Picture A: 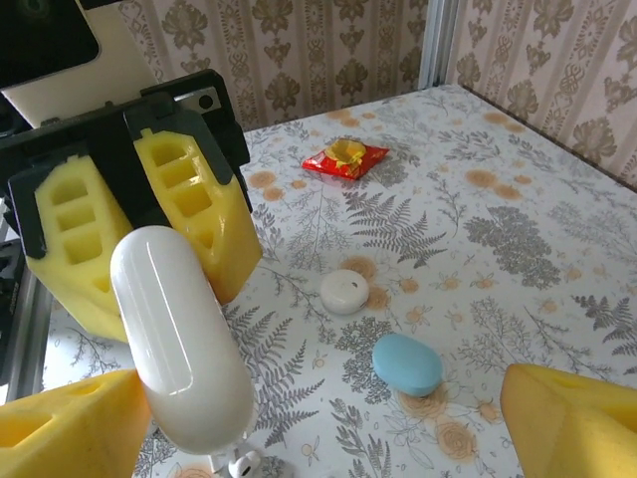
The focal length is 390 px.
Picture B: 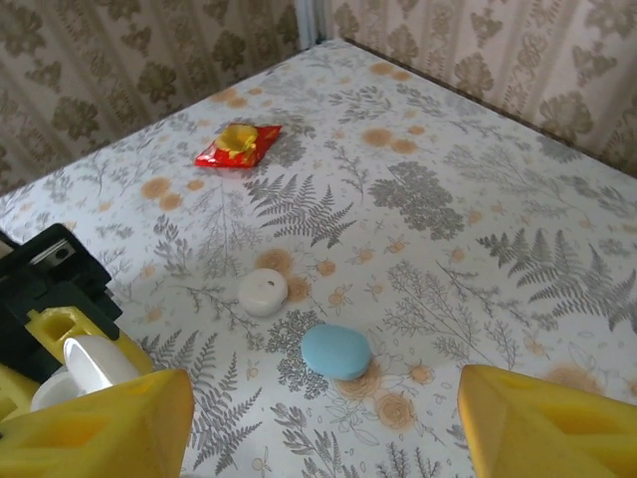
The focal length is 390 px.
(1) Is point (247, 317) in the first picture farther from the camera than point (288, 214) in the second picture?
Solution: No.
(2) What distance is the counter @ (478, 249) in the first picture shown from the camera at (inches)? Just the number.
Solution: 17.3
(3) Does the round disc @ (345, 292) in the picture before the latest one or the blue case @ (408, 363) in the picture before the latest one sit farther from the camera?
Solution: round disc
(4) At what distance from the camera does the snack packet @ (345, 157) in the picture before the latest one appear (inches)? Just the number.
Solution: 21.7
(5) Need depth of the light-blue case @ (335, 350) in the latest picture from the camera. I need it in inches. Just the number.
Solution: 12.8
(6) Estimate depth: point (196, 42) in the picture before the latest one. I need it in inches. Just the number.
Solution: 24.3
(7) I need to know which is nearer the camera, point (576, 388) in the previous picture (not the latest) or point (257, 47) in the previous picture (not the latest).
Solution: point (576, 388) in the previous picture (not the latest)
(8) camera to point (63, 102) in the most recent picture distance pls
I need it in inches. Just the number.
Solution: 23.1
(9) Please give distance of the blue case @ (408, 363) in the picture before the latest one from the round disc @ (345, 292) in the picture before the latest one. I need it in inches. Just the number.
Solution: 3.7
